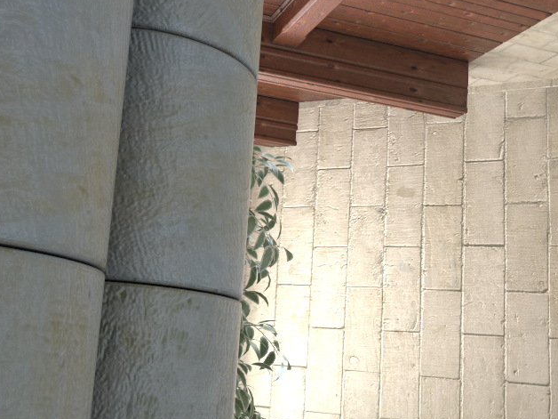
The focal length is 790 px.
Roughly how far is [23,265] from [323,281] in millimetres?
6100

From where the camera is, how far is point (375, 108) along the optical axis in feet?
22.0

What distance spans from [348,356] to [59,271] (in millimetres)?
5957

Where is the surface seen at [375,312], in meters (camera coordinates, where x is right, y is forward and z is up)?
(0.77, 6.32, -0.83)

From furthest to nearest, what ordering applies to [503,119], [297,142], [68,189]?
[297,142], [503,119], [68,189]

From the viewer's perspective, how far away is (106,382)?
65cm

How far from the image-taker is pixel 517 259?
5970 mm

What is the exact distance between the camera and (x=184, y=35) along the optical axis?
73 cm

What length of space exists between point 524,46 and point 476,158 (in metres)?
1.01

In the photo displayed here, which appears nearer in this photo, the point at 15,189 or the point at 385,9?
the point at 15,189

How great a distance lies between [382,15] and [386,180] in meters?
1.66

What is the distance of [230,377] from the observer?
748 mm

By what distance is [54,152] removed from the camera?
53cm

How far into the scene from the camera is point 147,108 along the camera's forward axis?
0.70 meters

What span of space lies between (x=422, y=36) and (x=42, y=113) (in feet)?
17.2

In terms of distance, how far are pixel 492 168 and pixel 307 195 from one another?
61.0 inches

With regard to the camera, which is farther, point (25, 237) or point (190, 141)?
point (190, 141)

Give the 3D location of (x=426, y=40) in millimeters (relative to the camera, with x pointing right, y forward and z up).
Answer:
(1038, 5579, 1185)

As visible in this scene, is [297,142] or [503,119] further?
[297,142]

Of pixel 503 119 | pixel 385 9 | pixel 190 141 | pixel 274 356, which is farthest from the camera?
pixel 503 119

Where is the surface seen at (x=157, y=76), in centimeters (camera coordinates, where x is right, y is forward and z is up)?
(-11, 71, 12)

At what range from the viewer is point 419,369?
240 inches

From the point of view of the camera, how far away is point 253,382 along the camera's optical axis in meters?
6.62
